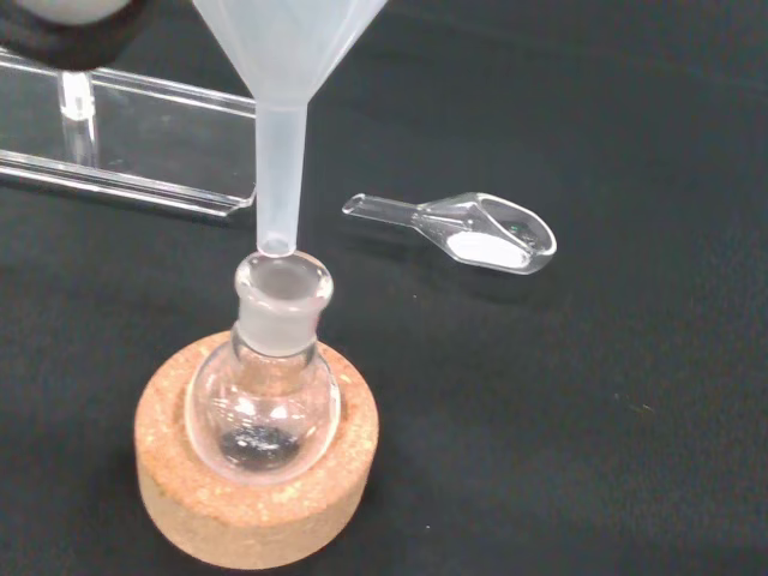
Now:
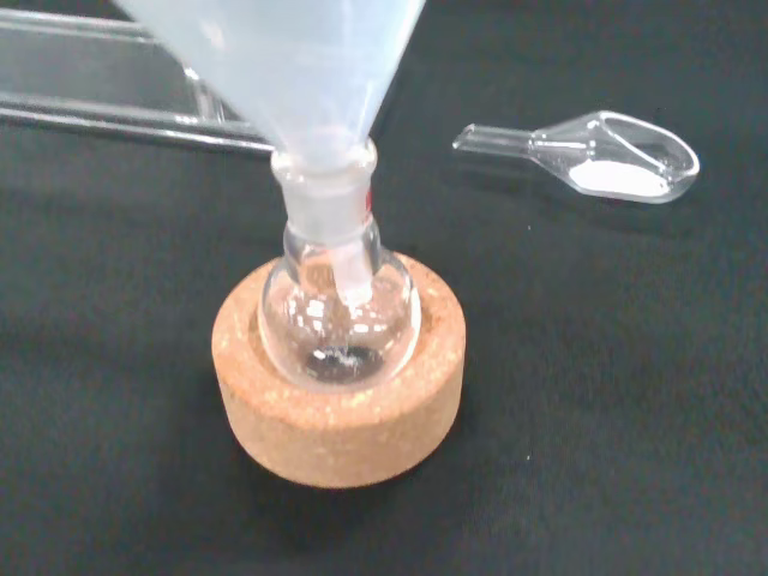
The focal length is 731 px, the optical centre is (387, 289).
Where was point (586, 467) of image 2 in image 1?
[477, 534]
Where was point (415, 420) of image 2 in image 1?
[337, 507]
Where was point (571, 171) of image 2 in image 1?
[449, 240]
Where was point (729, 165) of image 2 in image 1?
[575, 238]
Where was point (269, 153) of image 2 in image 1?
[152, 205]
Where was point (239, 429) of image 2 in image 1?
[162, 519]
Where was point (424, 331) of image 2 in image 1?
[341, 420]
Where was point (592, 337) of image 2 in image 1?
[474, 407]
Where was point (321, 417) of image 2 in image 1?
[253, 513]
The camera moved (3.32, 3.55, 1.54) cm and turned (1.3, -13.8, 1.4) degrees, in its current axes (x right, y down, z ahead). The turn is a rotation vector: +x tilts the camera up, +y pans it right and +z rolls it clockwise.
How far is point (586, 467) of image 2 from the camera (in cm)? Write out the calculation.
Match in image 1: (477, 534)
Lens distortion: small
With the camera's turn undone = (477, 534) rotated by (-1.3, 13.8, -1.4) degrees = (673, 564)
Disparity in y = 564 - 467 = 97 px
Pixels from centre = 564 - 289 = 275 px
Depth = (focal length * move down - pixels from centre * move ahead) / disparity = (731 * 3.55 - 275 * 1.54) / 97 = (2595.05 - 423.5) / 97 = 2171.55 / 97 = 22.4 cm
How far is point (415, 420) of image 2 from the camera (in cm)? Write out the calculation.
Match in image 1: (337, 507)
Lens distortion: small
With the camera's turn undone = (337, 507) rotated by (-1.3, 13.8, -1.4) degrees = (520, 527)
Disparity in y = 527 - 420 = 107 px
Pixels from centre = 527 - 289 = 238 px
Depth = (focal length * move down - pixels from centre * move ahead) / disparity = (731 * 3.55 - 238 * 1.54) / 107 = (2595.05 - 366.52) / 107 = 2228.53 / 107 = 20.8 cm
